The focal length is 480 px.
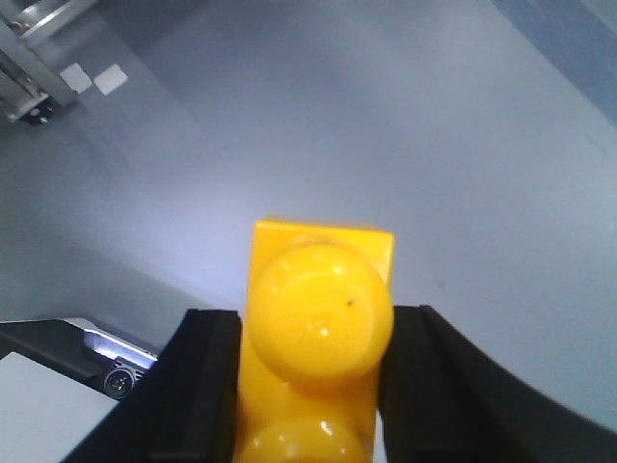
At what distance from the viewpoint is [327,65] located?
1.166m

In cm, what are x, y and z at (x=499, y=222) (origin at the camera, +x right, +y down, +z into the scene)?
(44.8, 1.4, 111.4)

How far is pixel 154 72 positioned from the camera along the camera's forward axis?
112.8cm

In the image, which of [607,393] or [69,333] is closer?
[69,333]

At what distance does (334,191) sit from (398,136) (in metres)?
0.209

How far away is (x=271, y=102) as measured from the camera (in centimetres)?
113.6

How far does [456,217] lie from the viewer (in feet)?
3.643

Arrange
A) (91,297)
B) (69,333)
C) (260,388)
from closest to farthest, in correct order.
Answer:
(260,388) < (69,333) < (91,297)

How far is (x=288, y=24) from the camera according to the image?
1.180 m

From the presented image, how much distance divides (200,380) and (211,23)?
47.10 inches

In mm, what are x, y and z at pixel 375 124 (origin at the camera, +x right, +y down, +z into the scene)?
(164, -219, 1144)

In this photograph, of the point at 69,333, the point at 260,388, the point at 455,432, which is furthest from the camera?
the point at 69,333

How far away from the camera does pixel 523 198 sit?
3.702 feet

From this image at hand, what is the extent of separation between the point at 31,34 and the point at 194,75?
1.185ft

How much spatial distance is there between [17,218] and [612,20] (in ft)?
4.962

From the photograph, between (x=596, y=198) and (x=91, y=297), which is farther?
(x=596, y=198)

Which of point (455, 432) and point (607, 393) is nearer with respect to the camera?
point (455, 432)

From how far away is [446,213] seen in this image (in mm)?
1111

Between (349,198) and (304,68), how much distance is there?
33.7 cm

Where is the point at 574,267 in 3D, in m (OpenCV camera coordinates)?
(0.612, 0.118, 1.102)

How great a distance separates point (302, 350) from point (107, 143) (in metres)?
1.100

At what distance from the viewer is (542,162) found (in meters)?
1.148

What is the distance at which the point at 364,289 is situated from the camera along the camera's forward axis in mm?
104
